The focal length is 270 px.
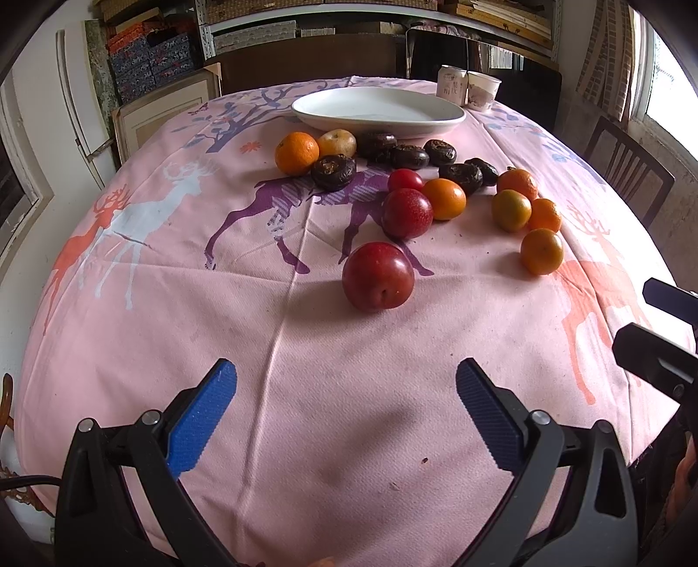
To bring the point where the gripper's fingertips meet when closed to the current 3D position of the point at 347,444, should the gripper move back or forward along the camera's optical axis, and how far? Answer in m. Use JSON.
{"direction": "back", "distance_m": 0.020}

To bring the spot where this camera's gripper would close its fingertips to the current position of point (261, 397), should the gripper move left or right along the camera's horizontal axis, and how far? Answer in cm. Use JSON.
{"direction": "left", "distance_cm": 4.3}

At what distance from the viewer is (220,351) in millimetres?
145

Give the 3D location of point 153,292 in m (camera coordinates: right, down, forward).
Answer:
(-0.151, 0.004, 0.173)

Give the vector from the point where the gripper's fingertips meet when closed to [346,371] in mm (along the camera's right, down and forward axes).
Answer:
(1, 9, 4)

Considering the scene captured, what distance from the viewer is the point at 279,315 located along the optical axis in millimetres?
160

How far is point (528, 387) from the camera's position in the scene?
11.8 centimetres

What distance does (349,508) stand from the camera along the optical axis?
0.09m

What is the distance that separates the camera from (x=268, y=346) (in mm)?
146

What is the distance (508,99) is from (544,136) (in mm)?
1025

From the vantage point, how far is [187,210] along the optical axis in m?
0.23

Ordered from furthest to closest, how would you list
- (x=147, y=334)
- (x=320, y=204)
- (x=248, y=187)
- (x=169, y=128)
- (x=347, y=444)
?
(x=169, y=128) → (x=248, y=187) → (x=320, y=204) → (x=147, y=334) → (x=347, y=444)

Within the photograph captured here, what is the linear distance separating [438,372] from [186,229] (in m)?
0.24

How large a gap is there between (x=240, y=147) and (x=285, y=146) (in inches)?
5.21

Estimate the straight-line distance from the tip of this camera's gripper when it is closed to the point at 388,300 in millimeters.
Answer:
38

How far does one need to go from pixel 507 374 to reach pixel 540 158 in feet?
1.21

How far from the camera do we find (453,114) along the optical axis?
12.88 inches

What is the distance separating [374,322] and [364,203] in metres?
0.12

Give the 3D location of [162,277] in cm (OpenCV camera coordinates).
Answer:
(-15.0, -0.8, 18.2)

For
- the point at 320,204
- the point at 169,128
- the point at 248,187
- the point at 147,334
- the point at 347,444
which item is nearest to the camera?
the point at 347,444

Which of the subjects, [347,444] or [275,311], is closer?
[347,444]

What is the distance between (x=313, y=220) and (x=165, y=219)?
163mm

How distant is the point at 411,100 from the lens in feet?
1.26

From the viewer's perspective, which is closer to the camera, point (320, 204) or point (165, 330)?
point (165, 330)

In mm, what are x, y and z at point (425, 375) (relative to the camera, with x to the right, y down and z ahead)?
(42, 46, 130)

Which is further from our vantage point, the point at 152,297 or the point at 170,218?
the point at 170,218

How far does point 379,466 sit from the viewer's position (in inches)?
4.03
